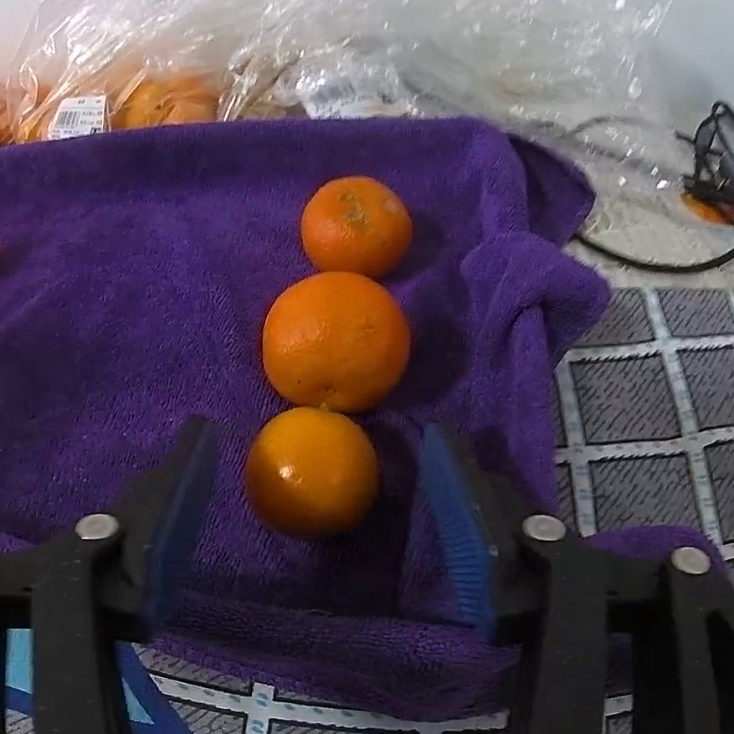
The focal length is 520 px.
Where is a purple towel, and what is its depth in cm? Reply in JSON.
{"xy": [149, 251], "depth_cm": 22.2}
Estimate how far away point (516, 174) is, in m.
0.188
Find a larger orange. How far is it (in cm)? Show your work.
Location: (353, 224)
Edges: (301, 218), (412, 232)
Size in pixels = sqrt((412 - 301)^2 + (232 - 218)^2) = 112 px
Actual size ≈ 4.1 cm
Depth = focal length * actual size / size in pixels = 520 * 4.1 / 112 = 19.0 cm
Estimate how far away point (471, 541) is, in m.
0.076
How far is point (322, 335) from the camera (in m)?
0.135
